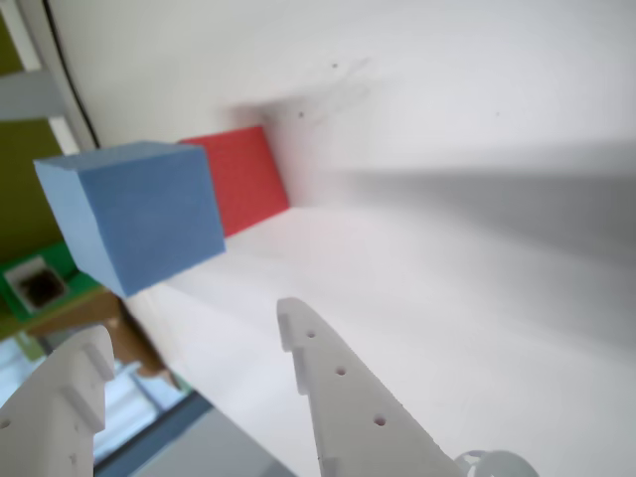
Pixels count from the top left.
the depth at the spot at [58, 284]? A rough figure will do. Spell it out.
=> twenty-one inches
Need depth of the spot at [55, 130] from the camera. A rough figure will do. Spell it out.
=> twenty-one inches
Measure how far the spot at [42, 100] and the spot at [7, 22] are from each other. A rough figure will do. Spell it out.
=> two inches
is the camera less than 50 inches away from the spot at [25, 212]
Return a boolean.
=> true
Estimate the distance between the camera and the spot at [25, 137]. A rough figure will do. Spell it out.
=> twenty-one inches
